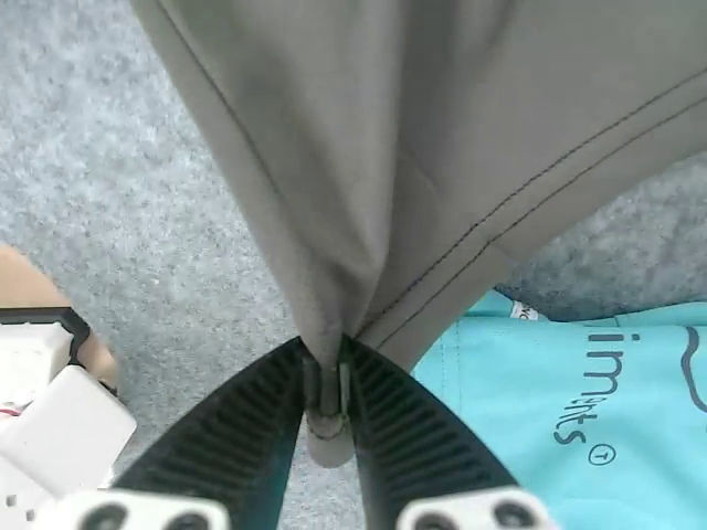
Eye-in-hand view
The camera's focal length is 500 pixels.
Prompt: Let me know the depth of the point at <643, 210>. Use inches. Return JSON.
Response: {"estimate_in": 6.9}

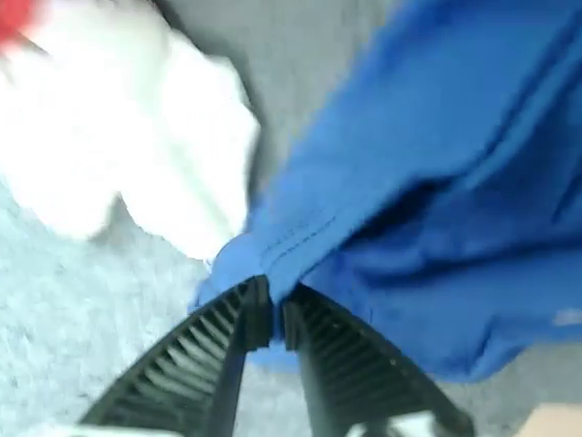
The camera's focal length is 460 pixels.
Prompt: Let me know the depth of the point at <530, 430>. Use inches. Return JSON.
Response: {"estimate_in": 7.8}

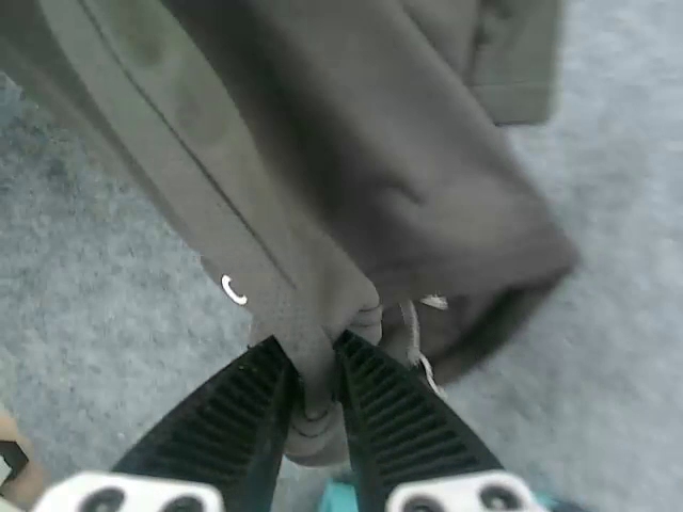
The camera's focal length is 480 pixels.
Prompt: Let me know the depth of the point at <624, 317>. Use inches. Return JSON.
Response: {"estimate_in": 10.1}

